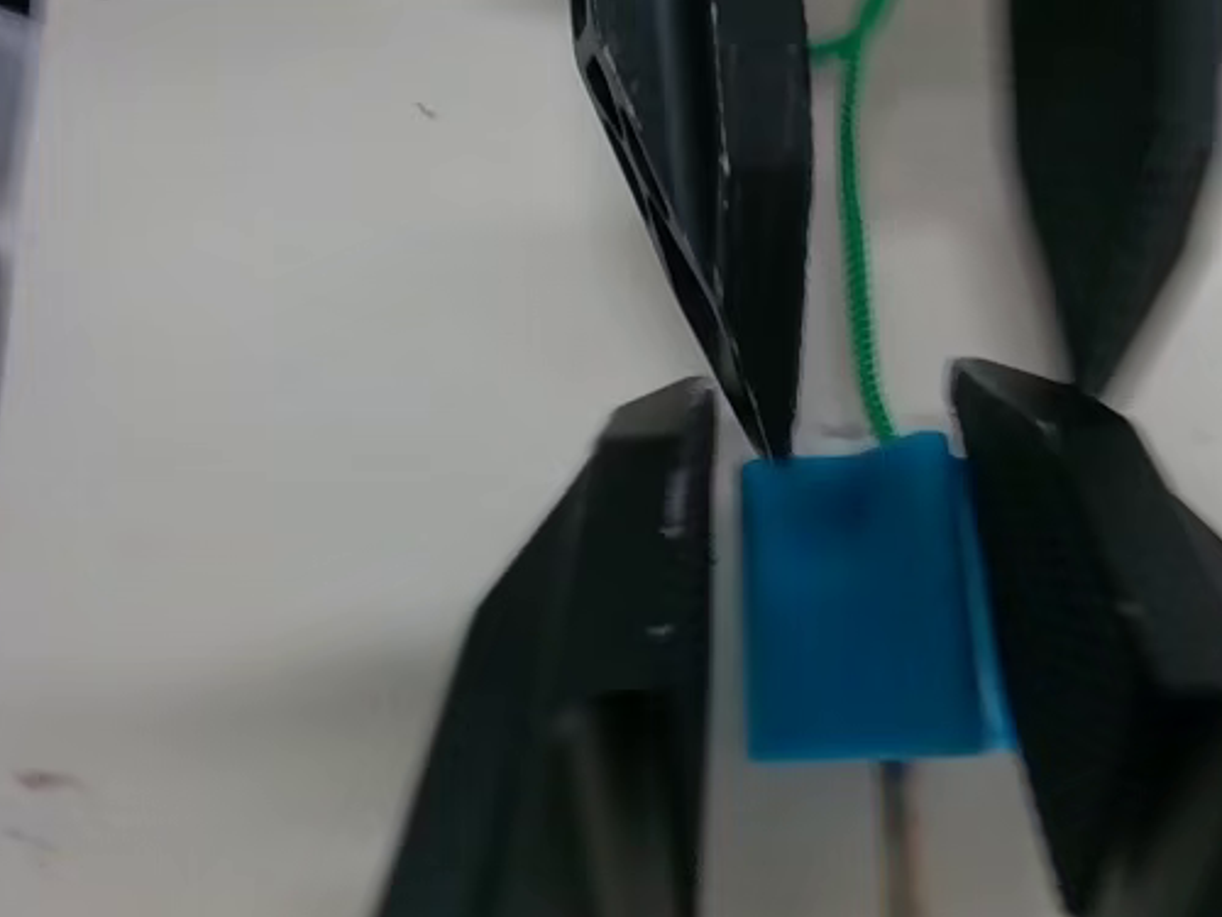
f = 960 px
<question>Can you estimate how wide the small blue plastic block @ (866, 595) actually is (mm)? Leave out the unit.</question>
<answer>23</answer>
